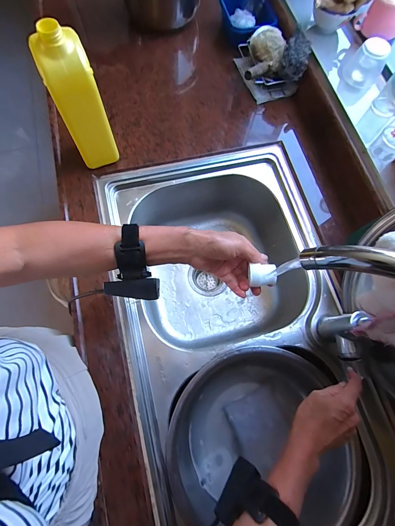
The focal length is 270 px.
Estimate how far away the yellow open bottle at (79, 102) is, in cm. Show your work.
Opposite edges: (42, 17), (106, 165)
Actual size ~ 28.4 cm
Size in the image = sqrt((106 - 42)**2 + (165 - 17)**2) = 161 px
Depth = focal length * actual size / size in the image = 270 * 28.4 / 161 = 47.6 cm
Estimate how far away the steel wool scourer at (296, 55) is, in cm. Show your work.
Opposite edges: (303, 33), (287, 81)
Actual size ~ 11.2 cm
Size in the image = sqrt((303 - 287)**2 + (81 - 33)**2) = 51 px
Depth = focal length * actual size / size in the image = 270 * 11.2 / 51 = 59.3 cm
